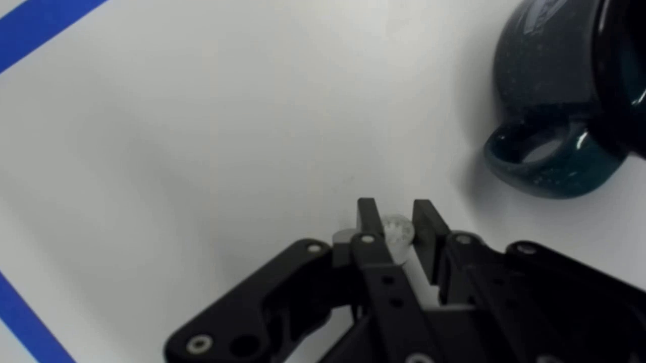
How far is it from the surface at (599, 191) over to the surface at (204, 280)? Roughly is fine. 261 mm.
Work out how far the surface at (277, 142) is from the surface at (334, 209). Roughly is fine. 56 mm.
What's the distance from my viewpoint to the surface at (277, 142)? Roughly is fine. 228 mm.
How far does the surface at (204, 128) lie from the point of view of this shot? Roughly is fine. 227 mm.
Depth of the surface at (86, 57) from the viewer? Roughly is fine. 218 mm.
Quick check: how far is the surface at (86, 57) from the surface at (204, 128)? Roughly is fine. 79 mm.
